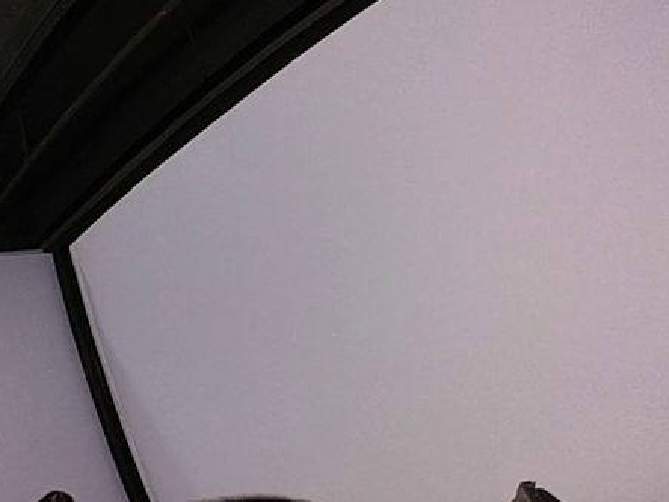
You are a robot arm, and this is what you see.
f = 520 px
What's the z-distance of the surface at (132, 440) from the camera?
90.5 centimeters
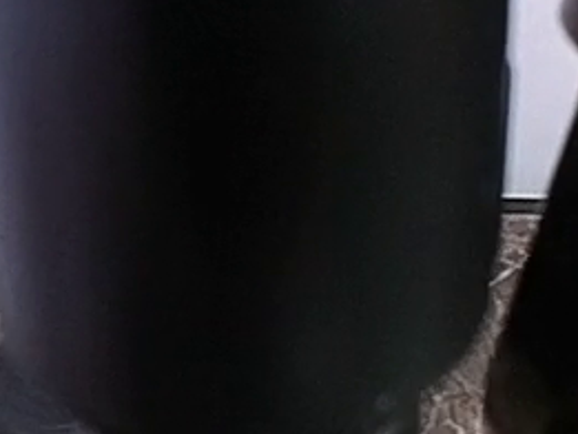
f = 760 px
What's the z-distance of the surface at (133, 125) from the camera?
3.6 centimeters
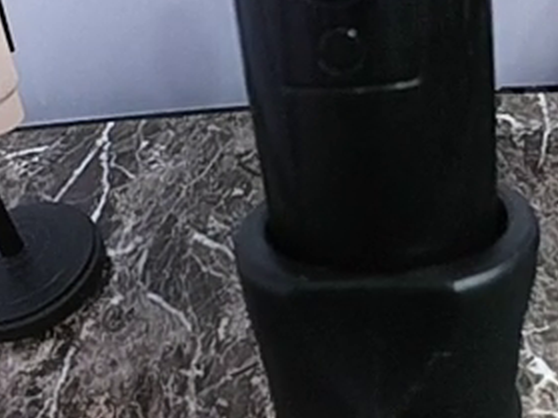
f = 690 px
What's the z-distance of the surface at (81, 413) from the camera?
33.7 centimeters
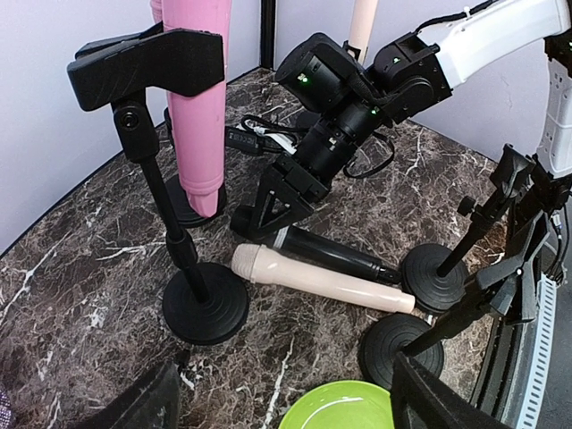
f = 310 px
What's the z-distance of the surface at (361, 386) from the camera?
29.1 centimeters
